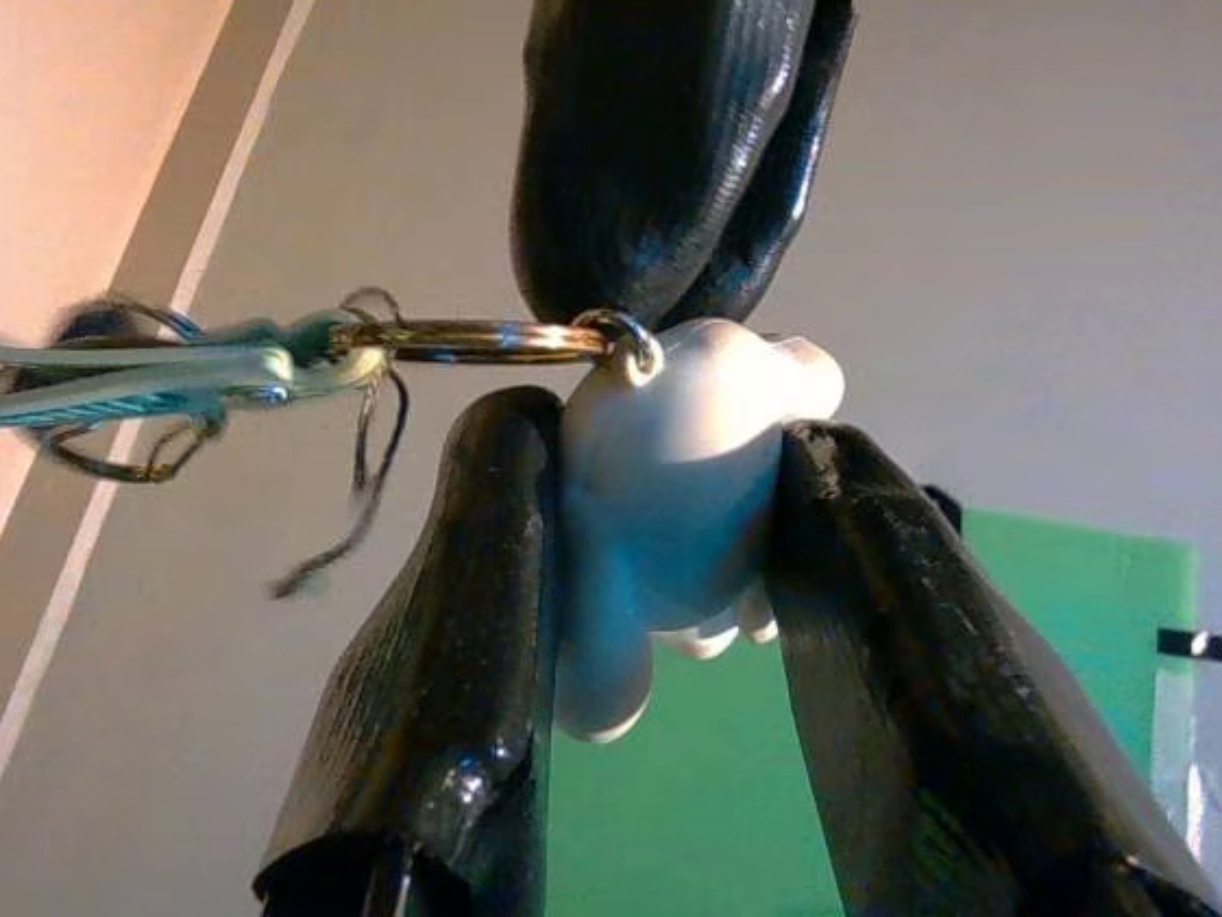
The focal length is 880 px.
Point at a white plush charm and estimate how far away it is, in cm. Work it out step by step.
Location: (669, 447)
Endpoints: (608, 739), (727, 322)
Span in pixels = √((727 − 608)² + (739 − 322)²) = 434 px
Actual span ≈ 4.5 cm
Distance from the camera = focal length × actual span / span in pixels = 880 × 4.5 / 434 = 9.1 cm
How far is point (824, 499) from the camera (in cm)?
8.0
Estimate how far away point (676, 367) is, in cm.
8.6
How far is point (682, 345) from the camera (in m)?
0.088
